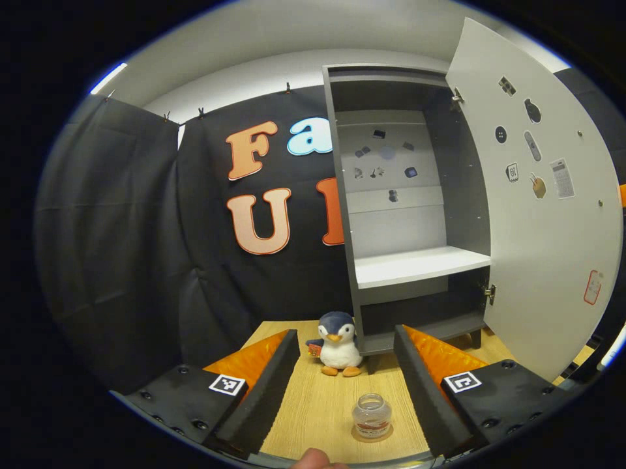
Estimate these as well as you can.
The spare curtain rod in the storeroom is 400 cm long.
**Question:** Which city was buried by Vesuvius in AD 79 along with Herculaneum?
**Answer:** Pompeii

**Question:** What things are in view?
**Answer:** Cabinet, plush toy, glass jar, large letters, black curtain, gripper

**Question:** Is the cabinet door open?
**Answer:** Yes, it's open

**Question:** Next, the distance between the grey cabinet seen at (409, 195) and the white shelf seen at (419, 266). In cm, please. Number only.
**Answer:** 32.9

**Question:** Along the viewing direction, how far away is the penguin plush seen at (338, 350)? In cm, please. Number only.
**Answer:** 49.0

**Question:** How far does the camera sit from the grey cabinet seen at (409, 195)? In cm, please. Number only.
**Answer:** 65.6

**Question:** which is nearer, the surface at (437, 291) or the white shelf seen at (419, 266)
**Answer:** white shelf seen at (419, 266)

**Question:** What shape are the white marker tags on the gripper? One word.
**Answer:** Square

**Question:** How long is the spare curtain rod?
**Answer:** 400 cm

